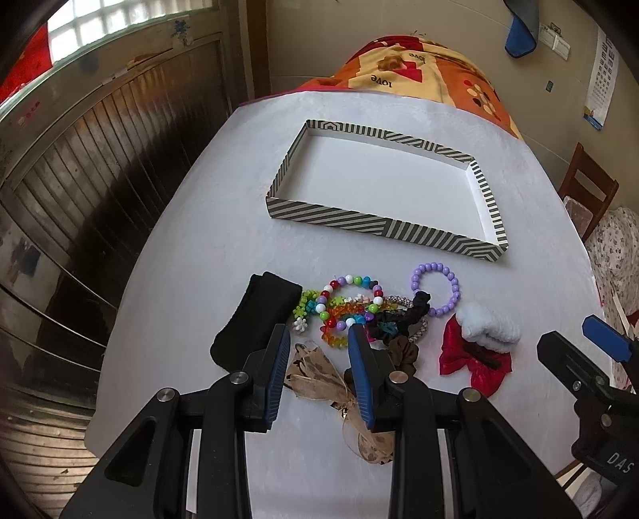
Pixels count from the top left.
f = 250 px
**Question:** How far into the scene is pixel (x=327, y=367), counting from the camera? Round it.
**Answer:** Around 20 centimetres.

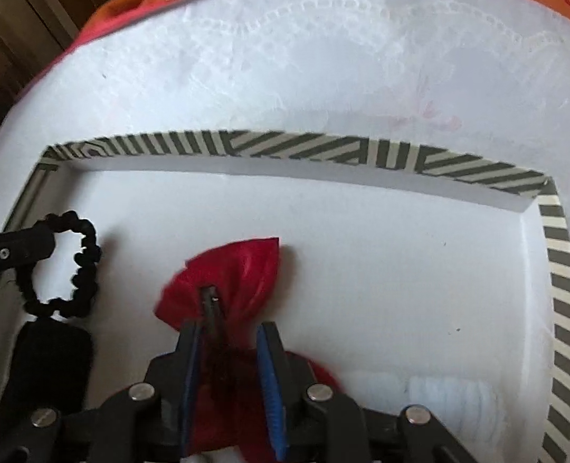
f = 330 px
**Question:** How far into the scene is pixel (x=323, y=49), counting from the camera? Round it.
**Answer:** Around 18 centimetres.

